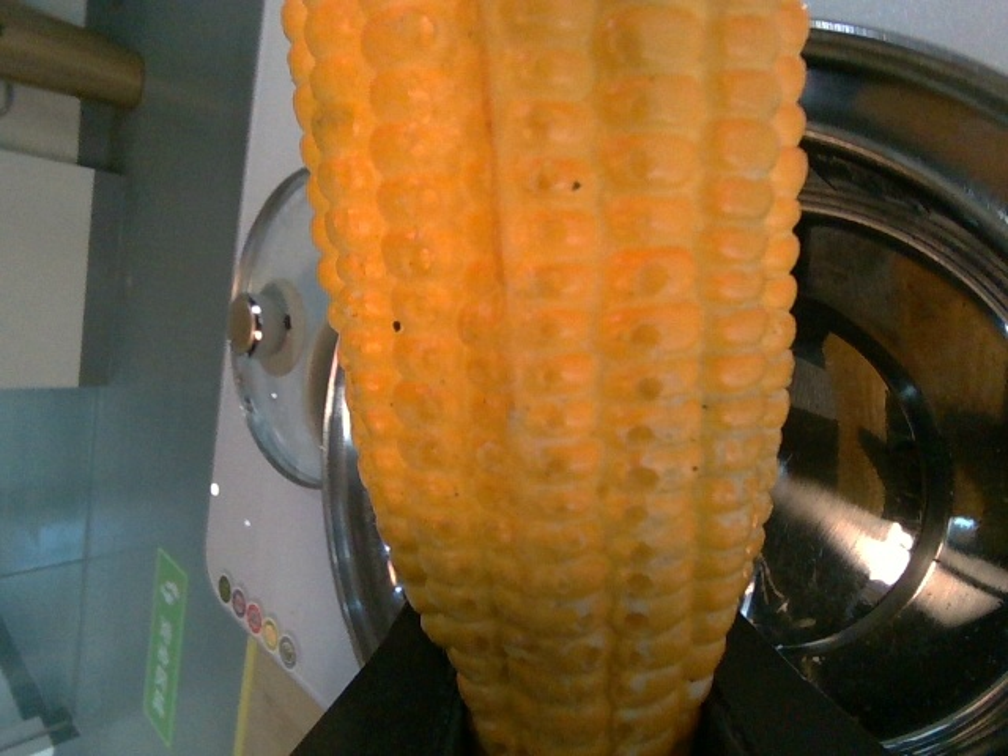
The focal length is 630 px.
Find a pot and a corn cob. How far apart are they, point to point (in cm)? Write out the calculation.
Pot: at (882, 474), depth ≈ 20.6 cm
Corn cob: at (552, 363), depth ≈ 5.5 cm
Offset in the image plane ≈ 12.5 cm
Depth offset = 20.6 − 5.5 = 15.1 cm
Total distance = √(offset in the image plane² + depth offset²) = √(12.5² + 15.1²) = 19.6 cm
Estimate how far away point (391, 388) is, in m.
0.061
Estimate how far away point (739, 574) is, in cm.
6.4
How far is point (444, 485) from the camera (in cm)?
6.1
